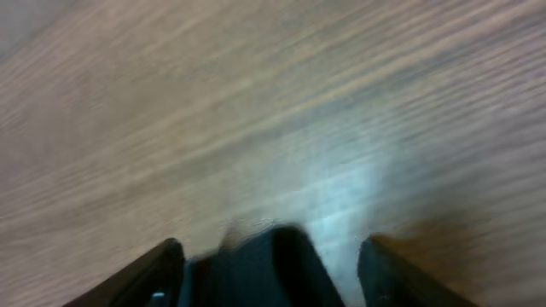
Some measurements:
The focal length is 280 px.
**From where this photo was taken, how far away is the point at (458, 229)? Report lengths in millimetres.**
92 millimetres

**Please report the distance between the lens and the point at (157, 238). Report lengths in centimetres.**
13.3 centimetres

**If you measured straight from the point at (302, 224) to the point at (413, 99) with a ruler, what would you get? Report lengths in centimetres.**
6.6 centimetres

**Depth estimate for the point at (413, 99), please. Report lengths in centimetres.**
10.7 centimetres

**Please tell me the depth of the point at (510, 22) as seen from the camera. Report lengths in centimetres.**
10.2 centimetres

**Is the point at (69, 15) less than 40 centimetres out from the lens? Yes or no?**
yes

